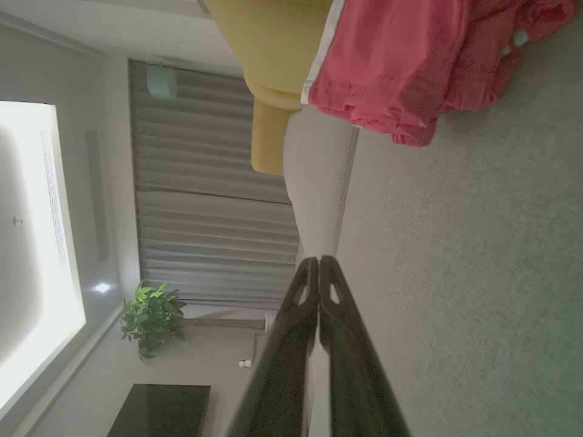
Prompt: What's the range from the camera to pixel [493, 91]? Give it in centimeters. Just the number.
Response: 14.5

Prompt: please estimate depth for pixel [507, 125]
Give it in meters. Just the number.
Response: 0.144

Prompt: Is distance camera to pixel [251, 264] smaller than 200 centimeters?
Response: no

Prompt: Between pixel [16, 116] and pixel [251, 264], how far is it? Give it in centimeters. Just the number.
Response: 276.9

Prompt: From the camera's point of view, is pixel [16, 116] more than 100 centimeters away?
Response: yes

